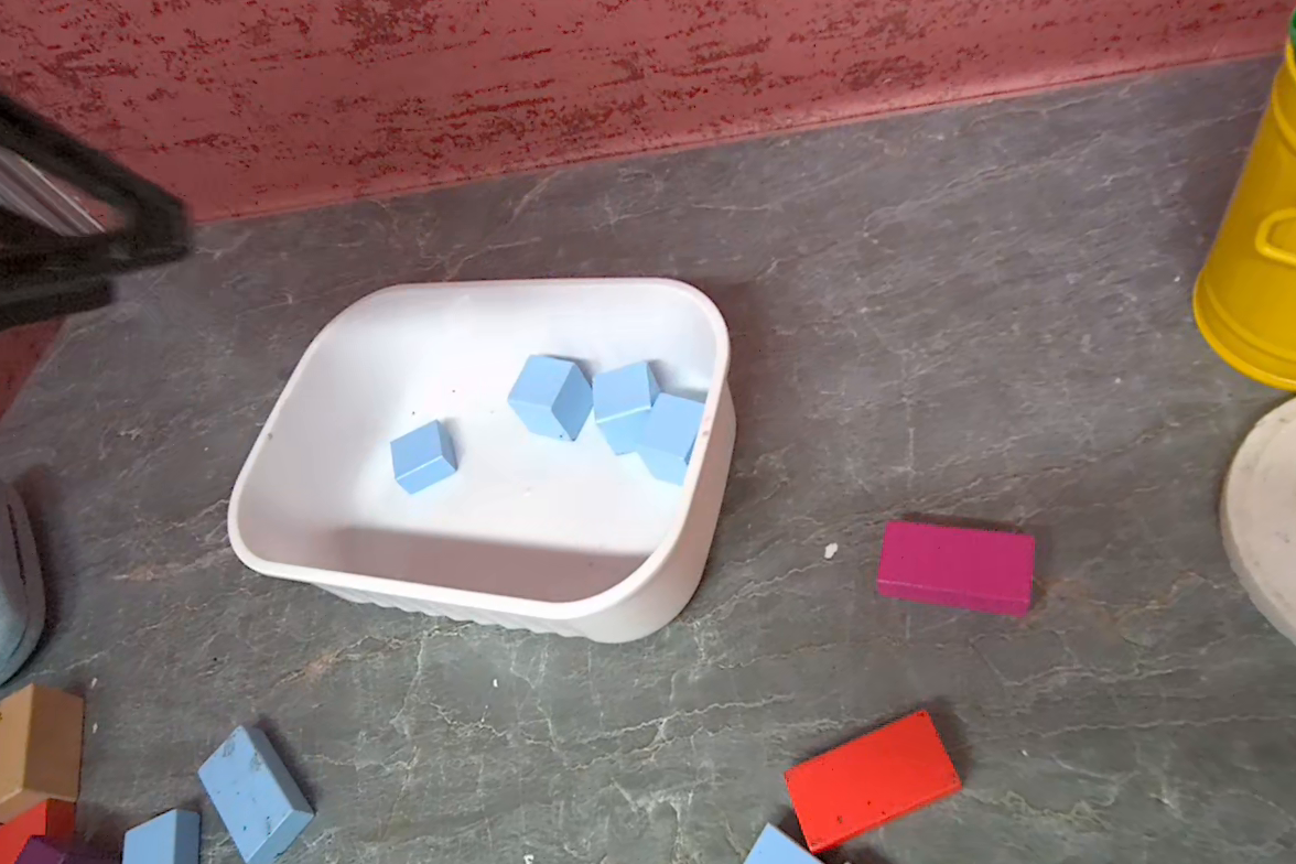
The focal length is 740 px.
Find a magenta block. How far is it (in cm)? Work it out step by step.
Position in the image: (940, 564)
Opposite edges: (881, 555), (1033, 576)
Size in pixels = √((1033 − 881)² + (576 − 555)²) = 153 px
Actual size ≈ 6.0 cm
Distance = focal length × actual size / size in pixels = 740 × 6.0 / 153 = 29.0 cm
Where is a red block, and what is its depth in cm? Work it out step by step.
Position in the image: (882, 776)
Opposite edges: (798, 813), (943, 748)
Size in pixels = √((943 − 798)² + (813 − 748)²) = 159 px
Actual size ≈ 5.9 cm
Distance = focal length × actual size / size in pixels = 740 × 5.9 / 159 = 27.5 cm
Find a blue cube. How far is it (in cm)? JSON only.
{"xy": [551, 395], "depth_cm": 38.7}
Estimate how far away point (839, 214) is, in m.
0.435
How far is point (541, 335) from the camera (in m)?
0.403
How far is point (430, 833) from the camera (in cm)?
33.2
